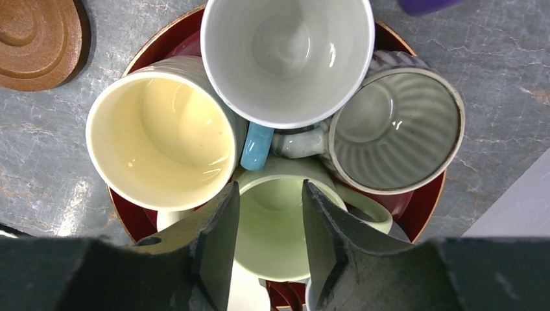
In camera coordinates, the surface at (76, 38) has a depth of 21.8 cm.
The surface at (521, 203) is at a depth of 29.4 cm.
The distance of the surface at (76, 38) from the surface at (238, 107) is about 17.0 cm.
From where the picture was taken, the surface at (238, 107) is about 14.2 cm away.
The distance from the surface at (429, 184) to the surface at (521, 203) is 12.1 cm.
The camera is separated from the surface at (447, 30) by 23.0 cm.
